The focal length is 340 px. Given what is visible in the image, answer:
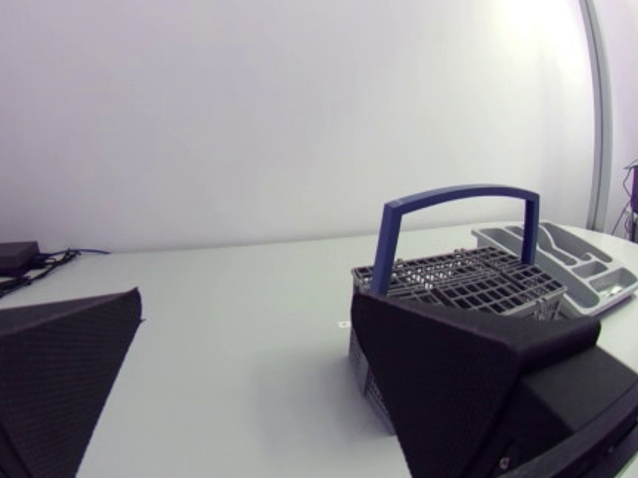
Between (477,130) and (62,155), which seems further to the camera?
(477,130)

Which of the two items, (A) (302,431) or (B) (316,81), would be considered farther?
(B) (316,81)

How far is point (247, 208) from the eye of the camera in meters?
0.773

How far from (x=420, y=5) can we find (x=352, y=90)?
34.1 centimetres

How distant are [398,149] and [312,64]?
11.87 inches

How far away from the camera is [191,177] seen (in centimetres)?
71.5

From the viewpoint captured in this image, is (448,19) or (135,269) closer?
(135,269)

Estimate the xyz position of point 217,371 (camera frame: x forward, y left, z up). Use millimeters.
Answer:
(368, 115, -161)

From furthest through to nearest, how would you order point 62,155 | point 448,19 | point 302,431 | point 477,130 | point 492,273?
point 477,130, point 448,19, point 62,155, point 492,273, point 302,431

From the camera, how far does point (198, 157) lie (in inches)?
27.73

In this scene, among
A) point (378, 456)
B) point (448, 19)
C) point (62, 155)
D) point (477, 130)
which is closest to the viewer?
point (378, 456)

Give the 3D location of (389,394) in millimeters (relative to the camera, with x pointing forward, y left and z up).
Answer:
(86, -21, -43)

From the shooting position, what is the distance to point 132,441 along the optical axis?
0.801 feet

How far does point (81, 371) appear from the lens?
60 mm

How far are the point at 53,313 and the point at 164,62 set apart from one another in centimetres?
74.8

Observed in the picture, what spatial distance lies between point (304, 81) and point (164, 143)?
35.5 centimetres

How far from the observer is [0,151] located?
54.4cm

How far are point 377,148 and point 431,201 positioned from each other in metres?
0.574

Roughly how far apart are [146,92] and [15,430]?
30.14 inches

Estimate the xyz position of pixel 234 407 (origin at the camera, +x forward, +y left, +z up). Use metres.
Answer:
(0.313, 0.080, -0.180)

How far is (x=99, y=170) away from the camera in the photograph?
25.47 inches

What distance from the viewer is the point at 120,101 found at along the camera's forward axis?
2.006 feet

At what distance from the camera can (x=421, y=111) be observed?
0.809m
